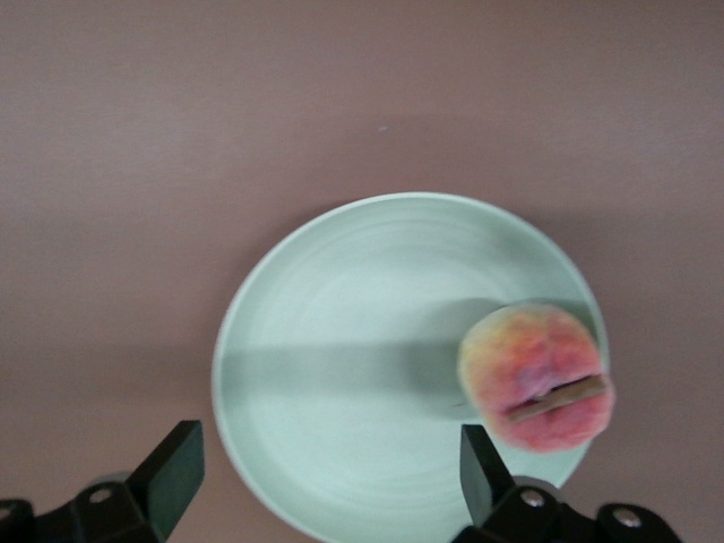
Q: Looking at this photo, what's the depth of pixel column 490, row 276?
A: 261 millimeters
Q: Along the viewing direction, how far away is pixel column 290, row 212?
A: 258 millimeters
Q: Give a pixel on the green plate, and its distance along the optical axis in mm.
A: column 339, row 339, 268 millimeters
